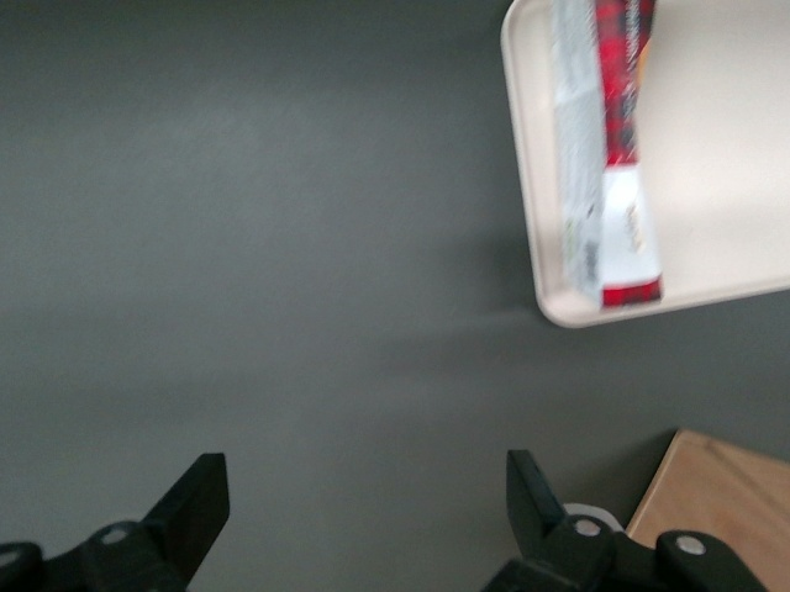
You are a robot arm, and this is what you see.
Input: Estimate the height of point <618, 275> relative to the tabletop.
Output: Its height is 9.4 cm.
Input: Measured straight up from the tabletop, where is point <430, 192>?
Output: It's 0.0 cm up.
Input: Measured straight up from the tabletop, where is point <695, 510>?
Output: It's 7.1 cm up.
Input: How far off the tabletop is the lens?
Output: It's 40.1 cm up.
